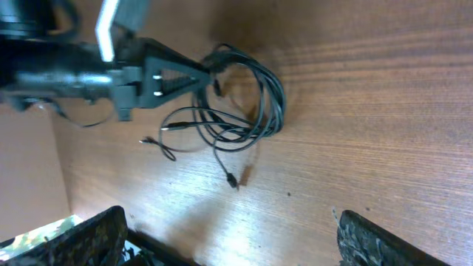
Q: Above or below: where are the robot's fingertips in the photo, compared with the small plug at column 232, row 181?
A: In the photo, the robot's fingertips are below the small plug at column 232, row 181.
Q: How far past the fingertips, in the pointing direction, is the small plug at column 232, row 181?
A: 21.7 cm ahead.
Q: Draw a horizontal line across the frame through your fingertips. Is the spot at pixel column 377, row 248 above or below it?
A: In the frame, the spot at pixel column 377, row 248 is below the fingertips.
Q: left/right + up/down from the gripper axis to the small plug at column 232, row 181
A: Go 0.4 cm to the left and 13.9 cm down.
